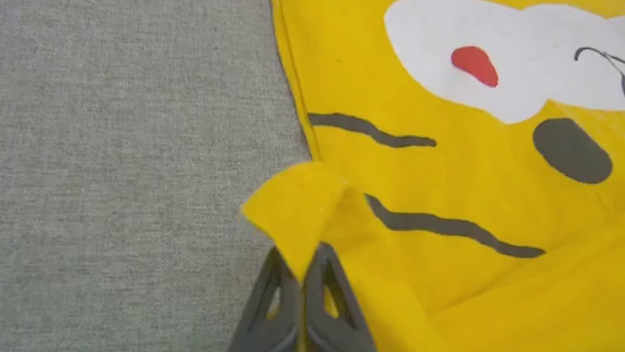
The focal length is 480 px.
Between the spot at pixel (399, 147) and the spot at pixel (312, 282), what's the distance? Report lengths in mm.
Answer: 98
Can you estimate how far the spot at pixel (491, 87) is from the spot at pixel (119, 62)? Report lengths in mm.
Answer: 146
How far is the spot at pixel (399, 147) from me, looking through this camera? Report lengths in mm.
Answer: 176
